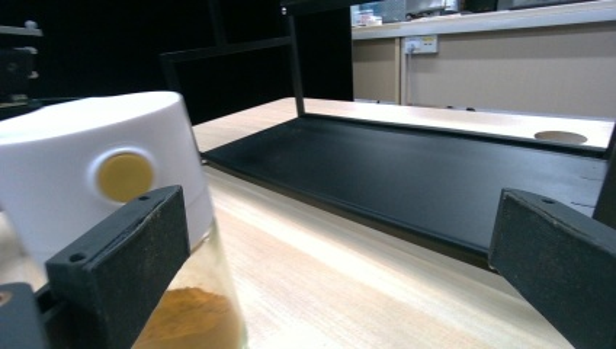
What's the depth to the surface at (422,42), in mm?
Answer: approximately 1368 mm
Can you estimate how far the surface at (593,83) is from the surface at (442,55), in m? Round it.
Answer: approximately 0.57 m
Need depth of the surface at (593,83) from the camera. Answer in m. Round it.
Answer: approximately 1.21 m
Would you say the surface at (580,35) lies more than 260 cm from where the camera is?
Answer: no
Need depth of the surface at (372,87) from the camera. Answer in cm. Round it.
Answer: approximately 162 cm
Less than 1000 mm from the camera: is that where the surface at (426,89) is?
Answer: no
